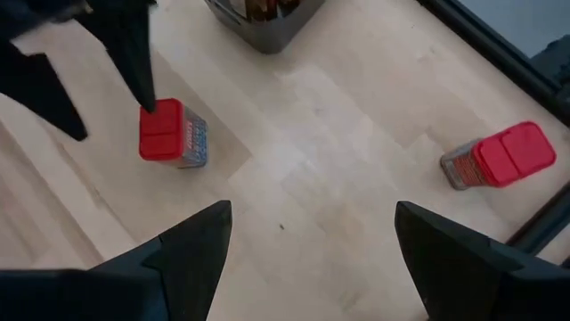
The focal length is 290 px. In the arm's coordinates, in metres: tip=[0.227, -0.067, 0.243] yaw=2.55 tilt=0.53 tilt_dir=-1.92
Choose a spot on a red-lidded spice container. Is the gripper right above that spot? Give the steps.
Red-lidded spice container: pixel (497, 160)
Going straight down, the gripper lands at: (322, 208)
Offset right in the image ~ 0.164 m
Offset up in the image ~ 0.045 m
Image right, in the arm's axes = (cos(yaw), sin(yaw)) = (cos(2.55), sin(2.55)) = (-0.830, 0.558)
Image up, in the arm's axes = (-sin(yaw), cos(yaw)) = (-0.558, -0.830)
Move = offset right * image right + offset up * image up = 0.164 * (-0.830, 0.558) + 0.045 * (-0.558, -0.830) = (-0.161, 0.054) m
Goal = tip + move = (0.227, -0.067) + (-0.161, 0.054) = (0.066, -0.013) m
Distance to move = sqrt((-0.161)**2 + 0.054**2) = 0.170 m
Lined up (within 0.02 m)? 0.170 >= 0.02, so no
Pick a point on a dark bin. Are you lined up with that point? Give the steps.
Dark bin: pixel (268, 35)
Going straight down, the gripper lands at: (322, 208)
Offset right in the image ~ -0.058 m
Offset up in the image ~ 0.198 m
Image right, in the arm's axes = (cos(yaw), sin(yaw)) = (cos(2.55), sin(2.55)) = (-0.830, 0.558)
Image up, in the arm's axes = (-sin(yaw), cos(yaw)) = (-0.558, -0.830)
Move = offset right * image right + offset up * image up = -0.058 * (-0.830, 0.558) + 0.198 * (-0.558, -0.830) = (-0.062, -0.197) m
Goal = tip + move = (0.227, -0.067) + (-0.062, -0.197) = (0.165, -0.264) m
Distance to move = sqrt((-0.062)**2 + (-0.197)**2) = 0.207 m
Lined up (within 0.02 m)? 0.207 >= 0.02, so no
